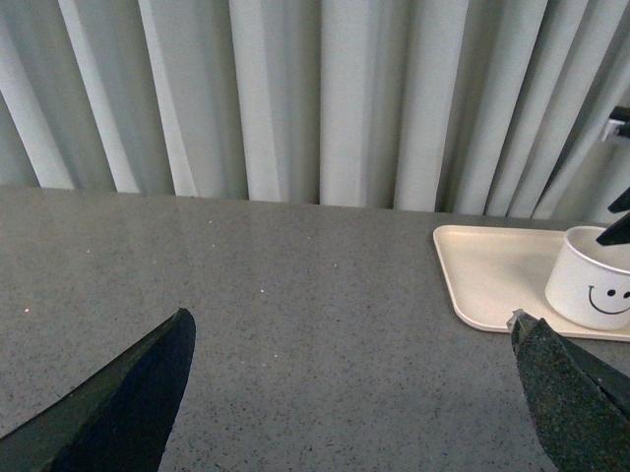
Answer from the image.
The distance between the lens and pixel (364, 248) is 573 millimetres.
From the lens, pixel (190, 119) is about 624 millimetres away.
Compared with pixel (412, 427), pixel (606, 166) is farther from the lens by 282 millimetres.
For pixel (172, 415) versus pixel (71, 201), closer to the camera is pixel (172, 415).
